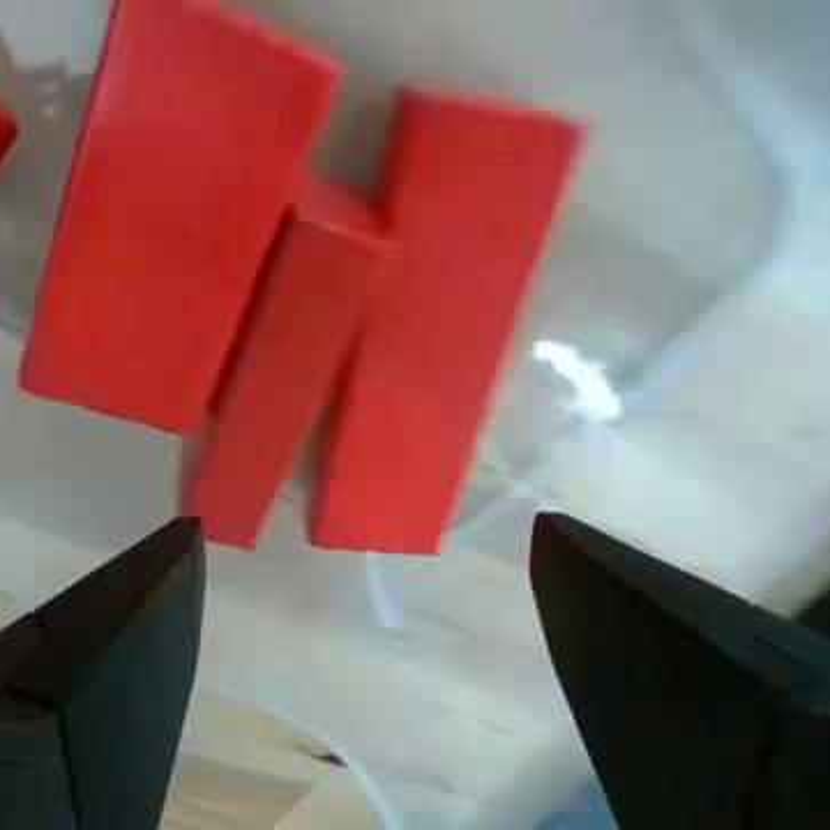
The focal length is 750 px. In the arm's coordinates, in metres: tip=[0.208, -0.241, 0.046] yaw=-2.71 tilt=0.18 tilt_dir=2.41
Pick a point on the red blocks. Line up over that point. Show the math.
Red blocks: at (282, 346)
Spot straight below the gripper: (352, 431)
Offset right in the image: about -0.013 m
Offset up in the image: about 0.020 m
Image right, in the arm's axes = (cos(yaw), sin(yaw)) = (cos(-2.71), sin(-2.71)) = (-0.908, -0.418)
Image up, in the arm's axes = (-sin(yaw), cos(yaw)) = (0.418, -0.908)
Move = offset right * image right + offset up * image up = -0.013 * (-0.908, -0.418) + 0.020 * (0.418, -0.908) = (0.020, -0.013) m
New position = tip + move = (0.208, -0.241) + (0.020, -0.013) = (0.228, -0.254) m
Length of the move = sqrt(0.020^2 + (-0.013)^2) = 0.024 m
Lined up before the move (within 0.02 m)? 0.024 >= 0.02, so no
